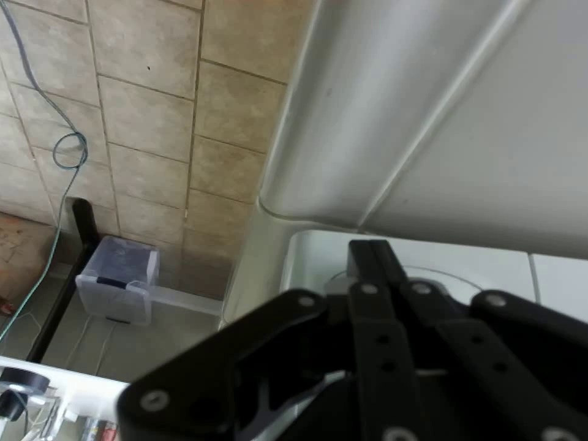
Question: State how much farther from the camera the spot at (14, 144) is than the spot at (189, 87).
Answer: 0.4 m

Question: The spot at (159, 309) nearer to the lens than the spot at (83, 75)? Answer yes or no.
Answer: No

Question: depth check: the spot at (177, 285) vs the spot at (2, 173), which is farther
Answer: The spot at (177, 285)

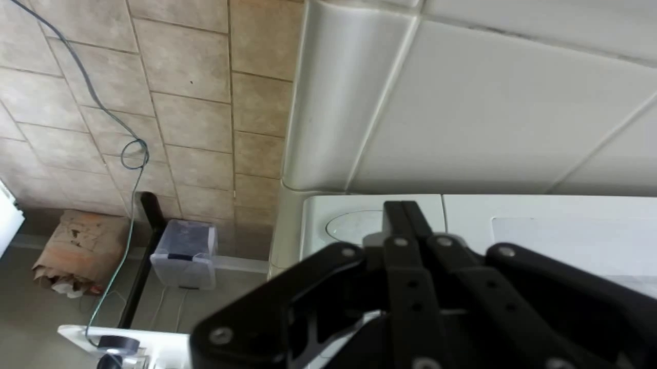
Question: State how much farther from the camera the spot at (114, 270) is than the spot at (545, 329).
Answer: 2.1 m

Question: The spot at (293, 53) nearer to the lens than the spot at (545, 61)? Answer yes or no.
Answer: No

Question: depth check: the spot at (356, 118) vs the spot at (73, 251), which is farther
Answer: The spot at (73, 251)

